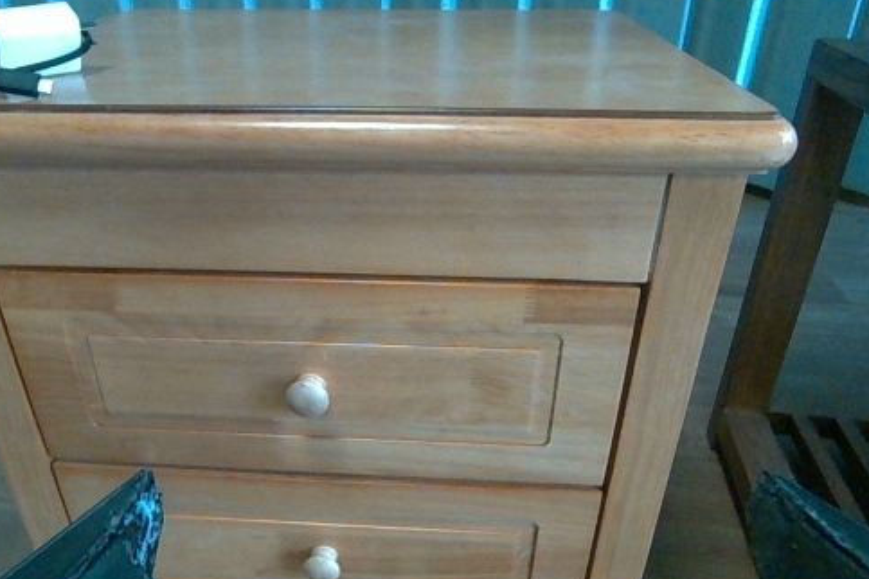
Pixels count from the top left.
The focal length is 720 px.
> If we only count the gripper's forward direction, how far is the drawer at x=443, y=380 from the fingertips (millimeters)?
278 millimeters
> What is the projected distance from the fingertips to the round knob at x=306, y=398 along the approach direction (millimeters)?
271 millimeters
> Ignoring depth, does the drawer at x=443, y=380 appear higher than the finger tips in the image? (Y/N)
Y
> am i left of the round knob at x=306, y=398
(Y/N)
N
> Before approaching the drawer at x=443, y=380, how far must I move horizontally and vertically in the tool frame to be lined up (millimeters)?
Right by 27 millimeters, down by 171 millimeters
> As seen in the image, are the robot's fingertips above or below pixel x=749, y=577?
Above
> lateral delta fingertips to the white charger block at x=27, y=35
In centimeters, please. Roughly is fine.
Left by 20 centimeters
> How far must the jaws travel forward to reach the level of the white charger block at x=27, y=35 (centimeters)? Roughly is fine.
33 centimeters
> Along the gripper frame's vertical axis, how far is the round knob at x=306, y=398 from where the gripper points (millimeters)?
Down by 179 millimeters
